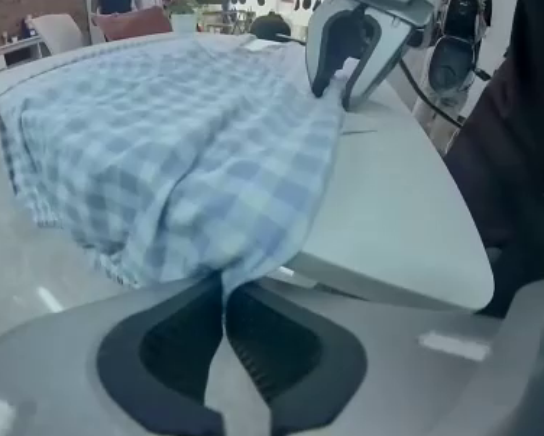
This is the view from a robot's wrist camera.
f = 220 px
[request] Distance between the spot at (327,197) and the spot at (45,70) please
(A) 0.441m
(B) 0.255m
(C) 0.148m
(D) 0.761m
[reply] A
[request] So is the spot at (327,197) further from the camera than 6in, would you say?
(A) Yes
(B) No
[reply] B
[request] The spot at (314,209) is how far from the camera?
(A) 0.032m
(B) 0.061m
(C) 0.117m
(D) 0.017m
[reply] C
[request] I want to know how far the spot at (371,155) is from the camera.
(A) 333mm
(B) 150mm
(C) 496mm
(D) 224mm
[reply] B
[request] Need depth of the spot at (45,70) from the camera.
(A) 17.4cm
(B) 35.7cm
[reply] A
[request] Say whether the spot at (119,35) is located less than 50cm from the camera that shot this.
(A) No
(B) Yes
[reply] A
